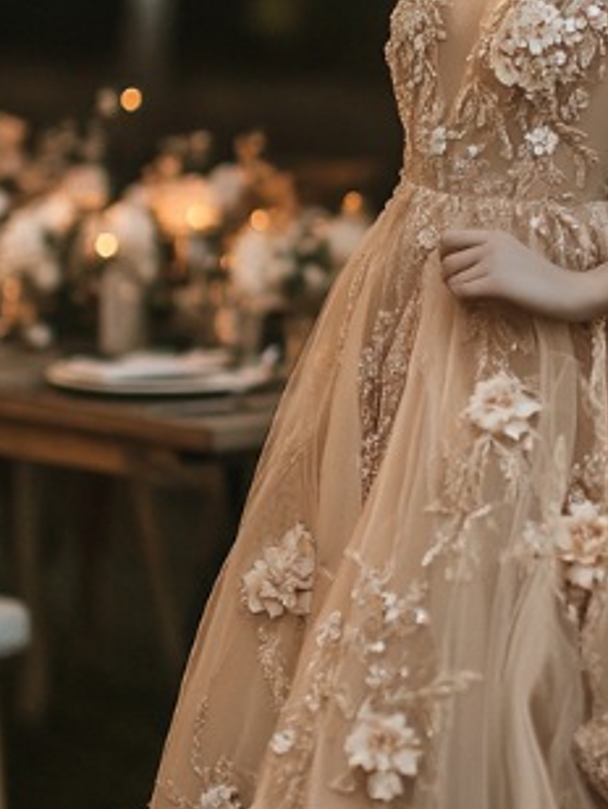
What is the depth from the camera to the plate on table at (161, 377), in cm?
441.0
